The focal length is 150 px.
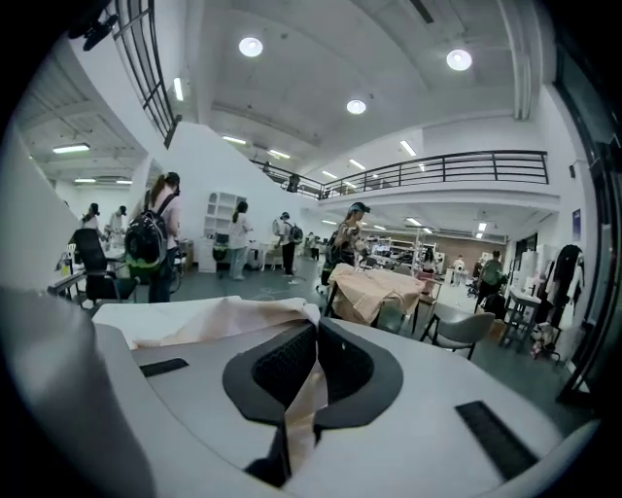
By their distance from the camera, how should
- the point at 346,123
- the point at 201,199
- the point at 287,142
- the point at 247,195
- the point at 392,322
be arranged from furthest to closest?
the point at 287,142 → the point at 346,123 → the point at 247,195 → the point at 201,199 → the point at 392,322

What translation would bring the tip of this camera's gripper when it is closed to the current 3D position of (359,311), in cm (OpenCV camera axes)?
(32.3, 43.1, 94.1)

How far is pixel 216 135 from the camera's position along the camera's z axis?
2711 millimetres

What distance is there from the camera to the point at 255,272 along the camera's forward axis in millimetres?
3402

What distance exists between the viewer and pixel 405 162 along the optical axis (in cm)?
350.9

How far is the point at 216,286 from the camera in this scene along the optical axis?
7.451ft

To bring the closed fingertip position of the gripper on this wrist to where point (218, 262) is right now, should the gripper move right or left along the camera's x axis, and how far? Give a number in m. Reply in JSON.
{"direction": "left", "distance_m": 2.435}

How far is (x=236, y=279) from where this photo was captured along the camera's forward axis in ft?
9.126

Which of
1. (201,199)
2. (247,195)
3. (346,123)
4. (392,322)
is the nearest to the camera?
(392,322)

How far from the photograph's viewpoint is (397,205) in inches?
152.51

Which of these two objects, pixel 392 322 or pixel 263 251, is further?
pixel 263 251

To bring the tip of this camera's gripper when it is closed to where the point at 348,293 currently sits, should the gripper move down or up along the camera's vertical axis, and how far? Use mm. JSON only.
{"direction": "down", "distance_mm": 337}

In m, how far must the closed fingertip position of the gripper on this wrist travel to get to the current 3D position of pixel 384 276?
1.701

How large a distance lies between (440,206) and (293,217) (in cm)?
419.9

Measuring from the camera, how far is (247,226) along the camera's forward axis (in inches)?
107.84

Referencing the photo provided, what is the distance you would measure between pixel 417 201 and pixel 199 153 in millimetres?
5458

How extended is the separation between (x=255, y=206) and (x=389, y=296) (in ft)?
12.175

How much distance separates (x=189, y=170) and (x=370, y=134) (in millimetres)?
5682

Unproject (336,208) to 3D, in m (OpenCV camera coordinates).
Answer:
(0.744, -1.543, 5.576)

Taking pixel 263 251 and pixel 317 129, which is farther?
pixel 317 129

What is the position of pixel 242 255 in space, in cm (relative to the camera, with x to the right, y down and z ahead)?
(-154.7, 14.5, 282.7)

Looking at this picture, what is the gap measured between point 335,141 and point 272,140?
3.247 meters

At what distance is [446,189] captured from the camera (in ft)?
8.271

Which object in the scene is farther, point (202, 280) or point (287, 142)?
point (287, 142)

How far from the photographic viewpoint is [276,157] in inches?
289.82

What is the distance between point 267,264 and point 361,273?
3.040m

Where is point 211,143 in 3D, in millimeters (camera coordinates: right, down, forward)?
(-2608, -2574, 2680)
